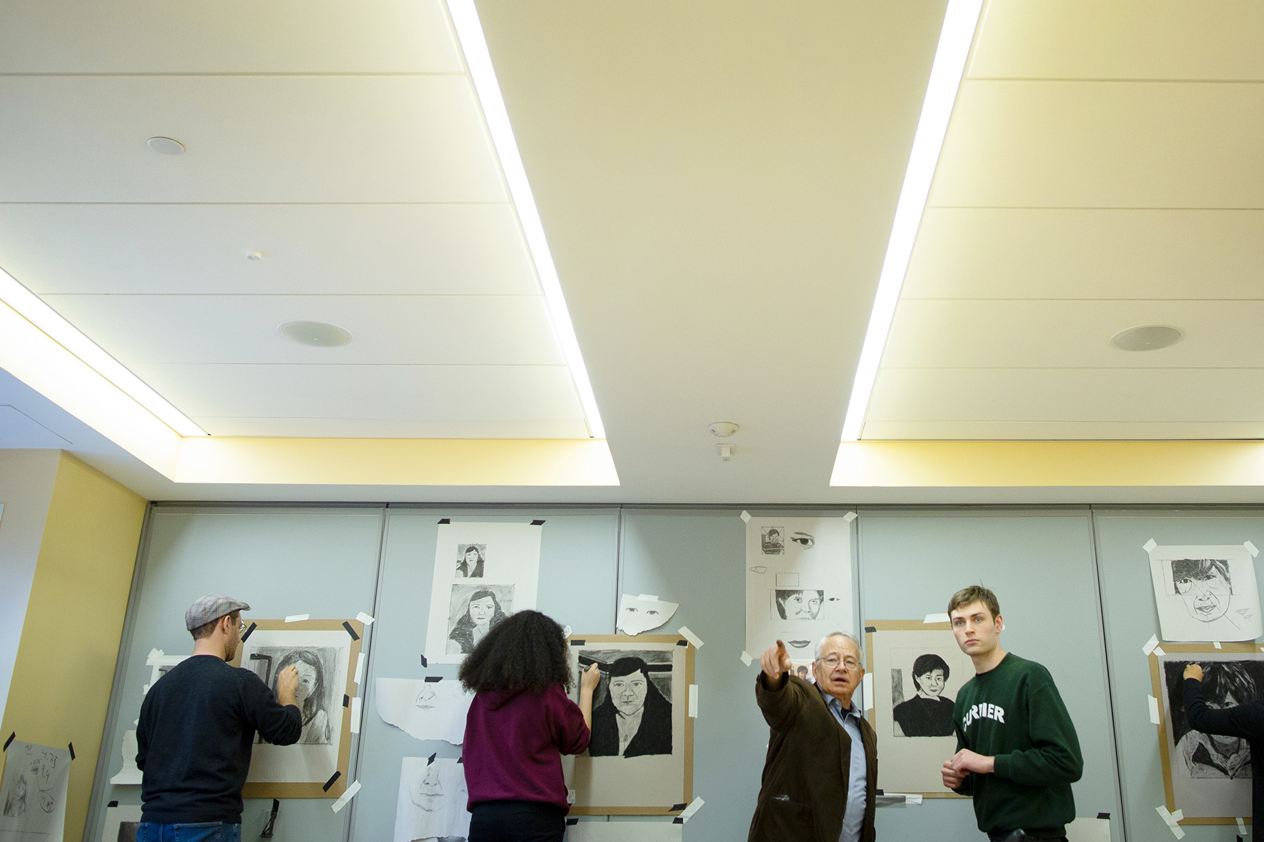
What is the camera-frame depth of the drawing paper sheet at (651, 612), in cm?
468.4
